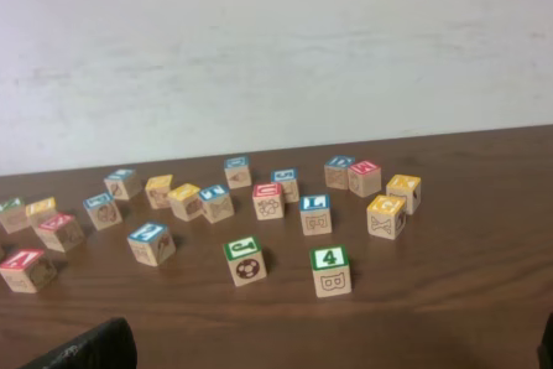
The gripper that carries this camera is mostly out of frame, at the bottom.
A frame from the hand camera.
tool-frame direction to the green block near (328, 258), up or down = Down.
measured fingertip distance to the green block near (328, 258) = 9.4 in.
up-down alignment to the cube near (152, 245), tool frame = Down 4.9 in.
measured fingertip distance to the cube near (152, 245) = 13.5 in.
